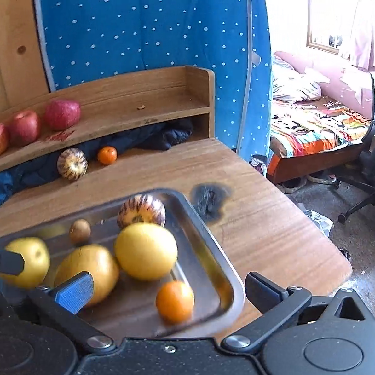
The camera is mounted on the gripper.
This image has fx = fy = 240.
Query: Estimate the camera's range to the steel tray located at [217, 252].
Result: It's 23.6 cm away.
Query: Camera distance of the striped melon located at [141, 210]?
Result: I'd estimate 24.5 cm.
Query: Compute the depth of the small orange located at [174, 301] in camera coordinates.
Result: Looks like 18.6 cm.
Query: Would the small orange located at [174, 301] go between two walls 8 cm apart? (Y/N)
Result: Y
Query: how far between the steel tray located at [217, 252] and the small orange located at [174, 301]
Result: Roughly 7.5 cm.
